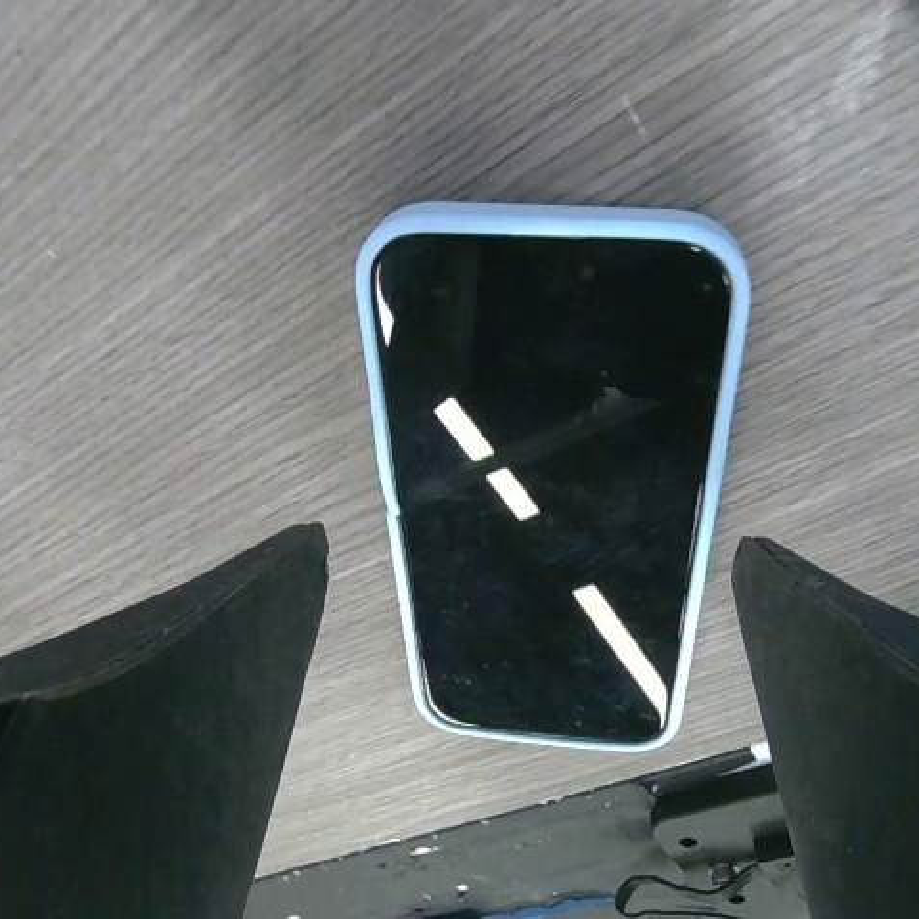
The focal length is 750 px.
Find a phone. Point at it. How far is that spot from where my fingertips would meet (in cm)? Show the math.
Where the fingertips would meet: pixel (526, 549), depth ~ 14.9 cm
Phone: pixel (552, 349), depth ~ 14.9 cm
Ahead = object depth - fingertip depth = 14.9 - 14.9 = 0.0 cm
Right of the fingertips ~ 0.5 cm
Down from the fingertips ~ -4.0 cm
Straight-line distance = sqrt(ahead**2 + right**2 + down**2) = sqrt(0.0**2 + 0.5**2 + (-4.0)**2) = 4.0 cm
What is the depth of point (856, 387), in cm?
16.0
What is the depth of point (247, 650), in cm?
11.0
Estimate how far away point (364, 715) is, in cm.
23.8
